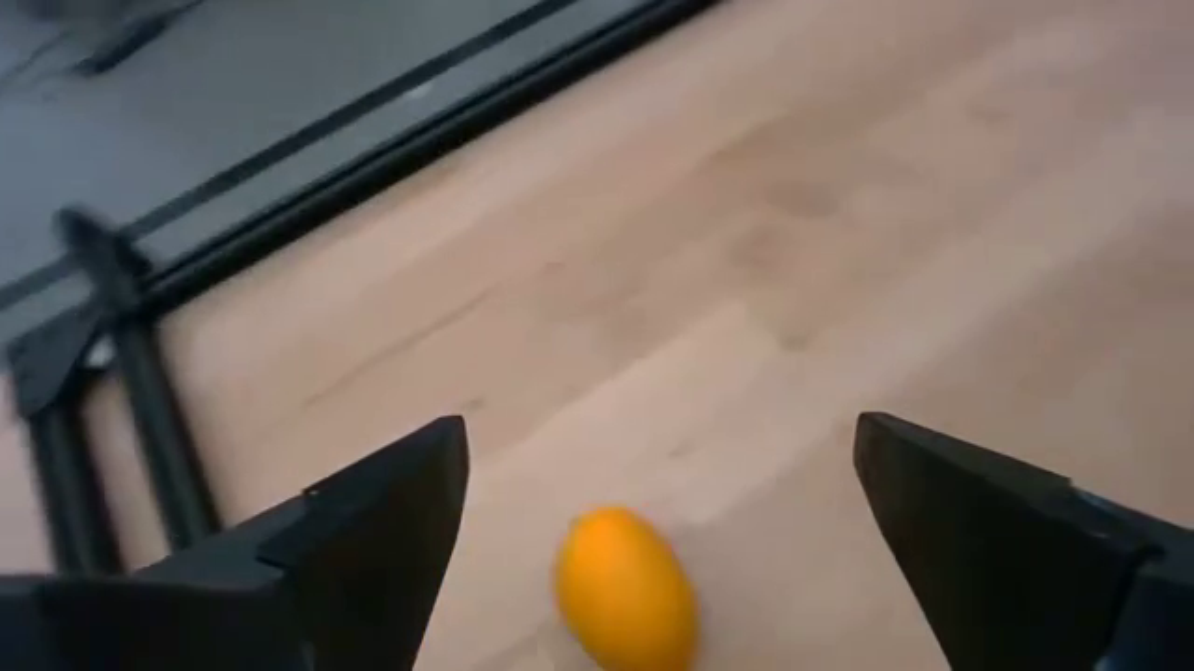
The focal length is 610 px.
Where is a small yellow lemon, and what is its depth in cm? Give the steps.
Position in the image: (624, 589)
Edge pixels: (556, 588), (691, 588)
Size in pixels = 691 − 556 = 135 px
True size ≈ 5.8 cm
Distance from the camera = focal length × true size / size in pixels = 610 × 5.8 / 135 = 26.2 cm
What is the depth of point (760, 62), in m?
0.433
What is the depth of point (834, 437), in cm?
31.8
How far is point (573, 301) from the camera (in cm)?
36.8
